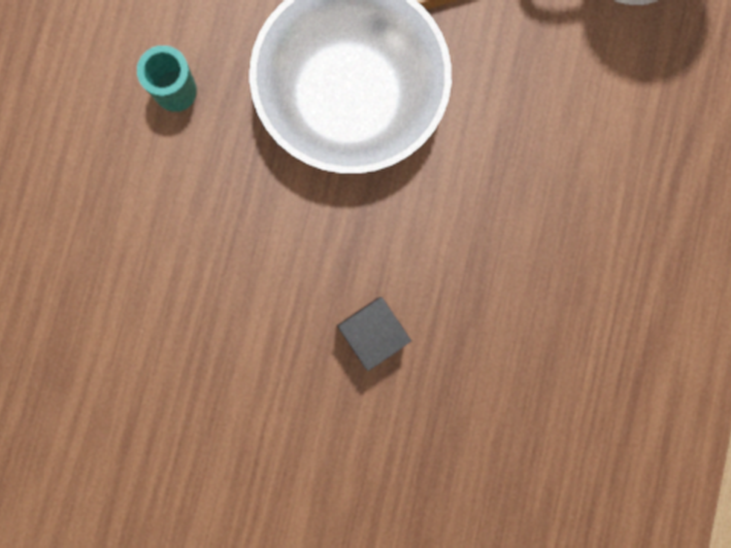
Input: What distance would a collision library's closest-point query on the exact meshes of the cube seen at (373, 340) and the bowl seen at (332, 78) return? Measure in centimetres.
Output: 8 cm.
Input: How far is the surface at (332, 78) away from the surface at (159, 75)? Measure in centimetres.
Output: 12 cm.
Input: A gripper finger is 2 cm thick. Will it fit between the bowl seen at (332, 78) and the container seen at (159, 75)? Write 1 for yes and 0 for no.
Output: 1
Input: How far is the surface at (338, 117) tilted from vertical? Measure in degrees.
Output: 90 deg.
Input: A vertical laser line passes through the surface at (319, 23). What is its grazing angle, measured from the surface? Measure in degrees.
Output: 50 deg.
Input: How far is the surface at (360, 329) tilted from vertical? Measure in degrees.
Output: 90 deg.
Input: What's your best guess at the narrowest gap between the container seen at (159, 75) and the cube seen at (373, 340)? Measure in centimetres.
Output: 18 cm.
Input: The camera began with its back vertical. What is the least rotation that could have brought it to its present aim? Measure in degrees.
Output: 84 deg.
